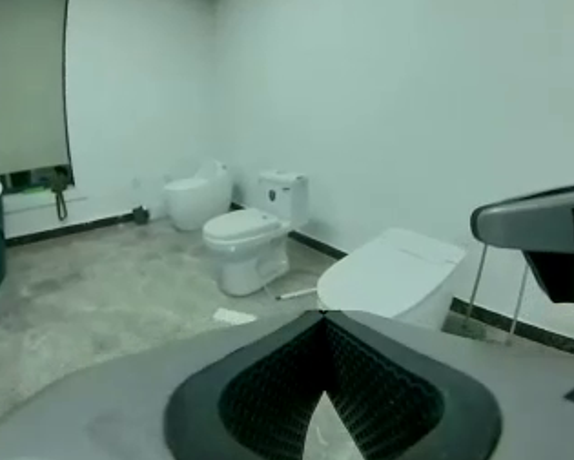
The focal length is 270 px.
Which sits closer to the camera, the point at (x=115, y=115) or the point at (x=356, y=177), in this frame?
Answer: Comparing the point at (x=115, y=115) with the point at (x=356, y=177), the nearer to the camera is the point at (x=356, y=177).
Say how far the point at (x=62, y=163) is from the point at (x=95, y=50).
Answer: The point at (x=95, y=50) lies at a distance from the point at (x=62, y=163) of about 113 centimeters.
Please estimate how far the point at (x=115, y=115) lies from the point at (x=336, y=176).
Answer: The Euclidean distance from the point at (x=115, y=115) to the point at (x=336, y=176) measures 224 centimeters.
